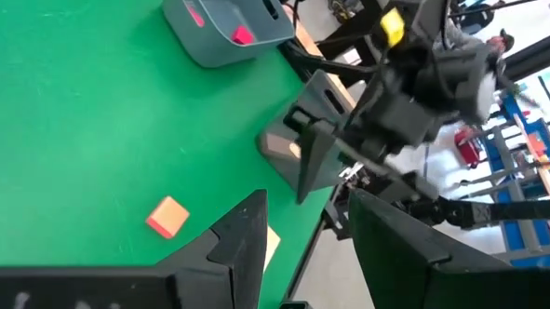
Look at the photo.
camera to point column 134, row 254 distance pls
Roughly is fine.
Answer: 29 cm or so.
What's the distance to point column 68, row 6 from the camera position? Roughly is fine.
Answer: That's 34 cm.
What depth does the camera see point column 28, row 150 at? Roughly is fine.
Answer: Its depth is about 26 cm.
How far back from the lens is point column 276, row 5? Roughly is fine.
Answer: Maybe 52 cm.
Which one's nearer, point column 243, row 219 or point column 481, row 106?
Answer: Point column 243, row 219 is nearer the lens.
